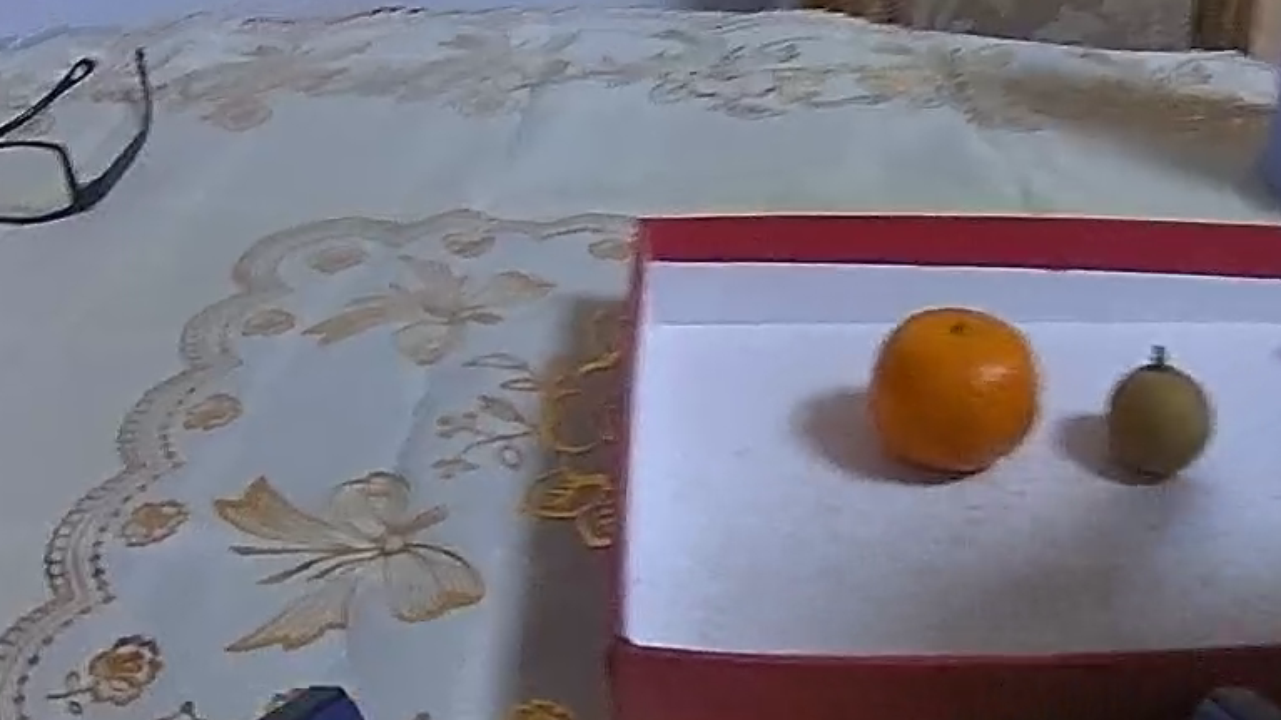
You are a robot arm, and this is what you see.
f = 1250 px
Would a ruler show the small brown fruit located at column 1154, row 420 as wider than 12mm? True or false? True.
What depth does the camera see the red box located at column 812, row 608 at? Around 276mm.
